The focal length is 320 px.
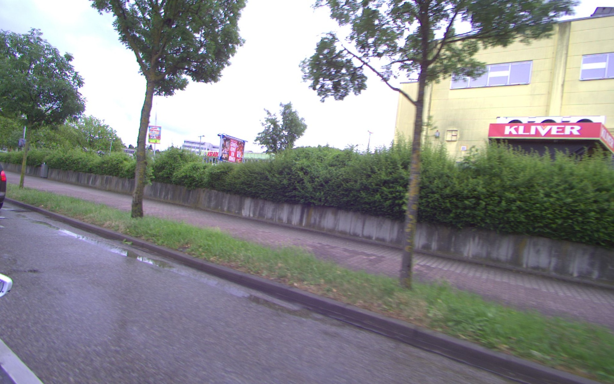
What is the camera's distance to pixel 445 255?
9.88 metres

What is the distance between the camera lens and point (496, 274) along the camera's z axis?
7.87 m

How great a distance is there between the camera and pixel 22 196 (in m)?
11.9

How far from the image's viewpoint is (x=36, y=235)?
22.8 ft

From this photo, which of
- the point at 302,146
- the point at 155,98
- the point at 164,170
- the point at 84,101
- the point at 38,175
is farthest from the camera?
the point at 38,175

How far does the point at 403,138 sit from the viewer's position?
11.2 m

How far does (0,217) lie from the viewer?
28.0 feet

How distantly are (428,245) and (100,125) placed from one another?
250 feet

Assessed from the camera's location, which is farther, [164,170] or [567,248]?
[164,170]

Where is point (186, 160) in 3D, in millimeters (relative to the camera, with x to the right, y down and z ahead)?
(-6689, -2141, 17344)

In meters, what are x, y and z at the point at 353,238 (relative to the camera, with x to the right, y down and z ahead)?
(1.65, 1.32, 11.45)

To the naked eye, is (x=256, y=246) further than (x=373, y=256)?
No

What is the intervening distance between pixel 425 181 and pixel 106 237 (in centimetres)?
897

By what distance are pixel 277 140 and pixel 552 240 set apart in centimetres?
1126

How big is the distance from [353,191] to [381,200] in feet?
3.53

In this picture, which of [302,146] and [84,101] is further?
[84,101]

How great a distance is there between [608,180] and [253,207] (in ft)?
39.0

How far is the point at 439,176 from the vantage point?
9956 mm

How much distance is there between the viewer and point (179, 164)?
16.9 metres

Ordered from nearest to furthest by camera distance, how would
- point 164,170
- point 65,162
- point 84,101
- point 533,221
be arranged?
point 533,221
point 84,101
point 164,170
point 65,162

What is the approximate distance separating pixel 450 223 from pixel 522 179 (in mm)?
2229

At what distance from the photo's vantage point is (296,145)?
1454cm

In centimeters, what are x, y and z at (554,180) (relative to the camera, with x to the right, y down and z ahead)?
(658, -53, 845)
